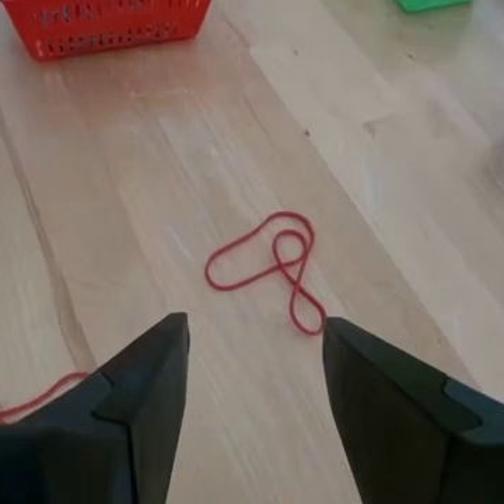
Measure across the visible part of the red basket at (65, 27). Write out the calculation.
Physical size ≈ 12.7 cm
Edge pixels: (17, 30), (198, 30)
Size in pixels = 198 - 17 = 181 px
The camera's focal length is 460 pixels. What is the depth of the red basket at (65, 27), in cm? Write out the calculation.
Depth = focal length * physical size / size in pixels = 460 * 12.7 / 181 = 32.3 cm
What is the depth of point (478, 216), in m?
0.31
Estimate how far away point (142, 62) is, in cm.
33.2
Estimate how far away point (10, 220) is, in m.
0.26
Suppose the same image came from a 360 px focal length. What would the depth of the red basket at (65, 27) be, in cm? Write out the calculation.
Depth = focal length * physical size / size in pixels = 360 * 12.7 / 181 = 25.3 cm
